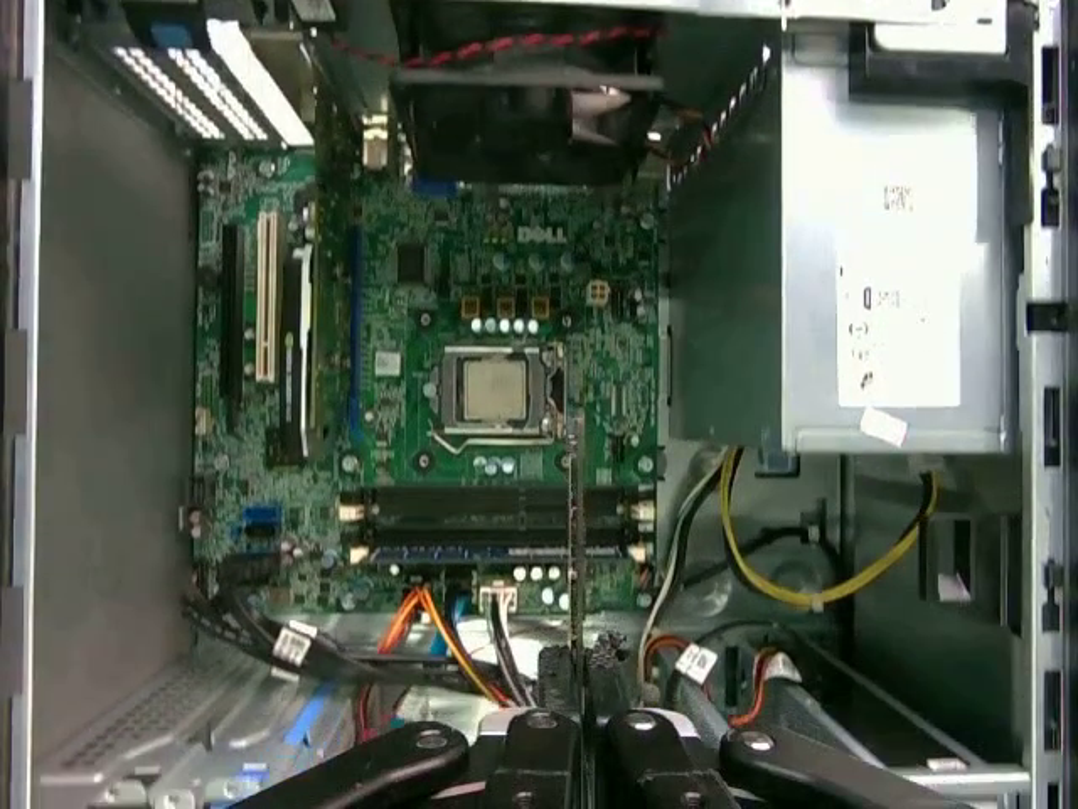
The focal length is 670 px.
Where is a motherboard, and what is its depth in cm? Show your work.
Pixel: (406, 337)
Edges: (196, 356), (657, 373)
Size in pixels = sqrt((657 - 196)**2 + (373 - 356)**2) = 461 px
Physical size ~ 24.4 cm
Distance from the camera = focal length * physical size / size in pixels = 670 * 24.4 / 461 = 35.5 cm
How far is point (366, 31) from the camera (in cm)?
21.8
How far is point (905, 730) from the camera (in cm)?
25.9
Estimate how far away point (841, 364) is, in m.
0.222
